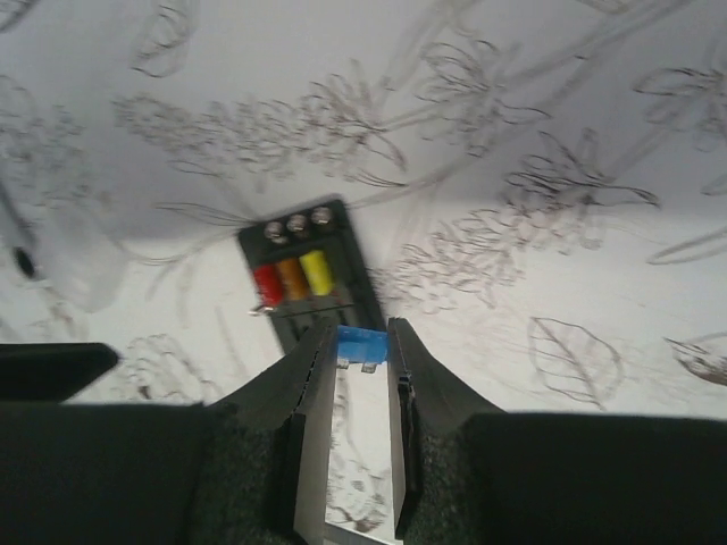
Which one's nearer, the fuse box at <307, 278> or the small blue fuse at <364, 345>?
The small blue fuse.
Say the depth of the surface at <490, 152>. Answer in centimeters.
About 17.7 centimeters.
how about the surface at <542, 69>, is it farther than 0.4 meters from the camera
No.
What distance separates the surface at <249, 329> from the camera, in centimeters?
About 27.2 centimeters.
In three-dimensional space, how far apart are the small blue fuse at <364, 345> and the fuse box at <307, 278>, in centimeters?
About 6.6 centimeters.
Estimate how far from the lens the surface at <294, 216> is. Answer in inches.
About 8.7 inches.
